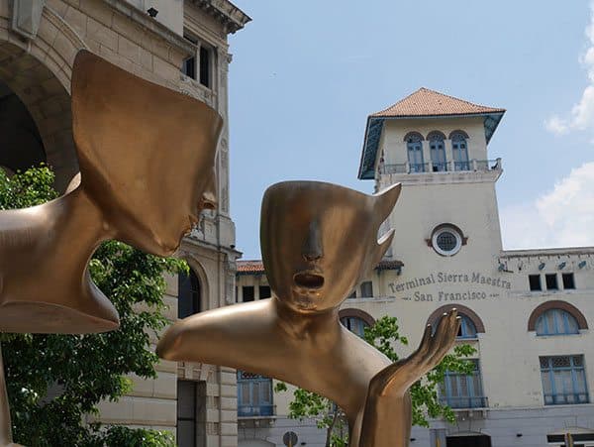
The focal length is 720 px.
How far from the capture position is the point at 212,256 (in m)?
17.6

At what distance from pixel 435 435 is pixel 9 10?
23643mm

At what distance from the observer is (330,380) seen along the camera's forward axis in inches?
131

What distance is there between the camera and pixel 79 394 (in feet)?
23.9

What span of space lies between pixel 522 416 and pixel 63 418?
24.1 m

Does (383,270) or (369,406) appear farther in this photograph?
(383,270)

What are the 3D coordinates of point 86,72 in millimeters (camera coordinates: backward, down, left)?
(-2150, -447, 625)

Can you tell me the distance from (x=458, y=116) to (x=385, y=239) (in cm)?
2860

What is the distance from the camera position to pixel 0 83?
457 inches

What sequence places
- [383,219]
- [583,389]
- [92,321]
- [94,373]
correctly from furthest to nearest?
1. [583,389]
2. [94,373]
3. [383,219]
4. [92,321]

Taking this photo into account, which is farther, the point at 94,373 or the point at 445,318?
the point at 94,373

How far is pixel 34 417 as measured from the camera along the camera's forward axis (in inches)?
260

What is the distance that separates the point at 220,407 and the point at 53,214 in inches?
589

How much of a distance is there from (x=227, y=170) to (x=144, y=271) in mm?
11613

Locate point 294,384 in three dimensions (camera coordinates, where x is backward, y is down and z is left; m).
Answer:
(-3.41, 0.76, 0.01)

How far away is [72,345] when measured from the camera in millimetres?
6715

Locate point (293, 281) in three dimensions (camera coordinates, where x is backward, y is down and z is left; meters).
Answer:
(-3.10, 0.25, 0.01)

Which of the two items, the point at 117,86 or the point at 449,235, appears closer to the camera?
the point at 117,86

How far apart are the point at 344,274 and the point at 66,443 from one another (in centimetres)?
505

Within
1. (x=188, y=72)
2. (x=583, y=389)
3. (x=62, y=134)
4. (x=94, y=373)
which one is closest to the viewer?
(x=94, y=373)

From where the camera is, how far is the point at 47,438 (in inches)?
270

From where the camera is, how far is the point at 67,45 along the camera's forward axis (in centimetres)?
1032

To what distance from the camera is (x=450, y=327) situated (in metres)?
2.53
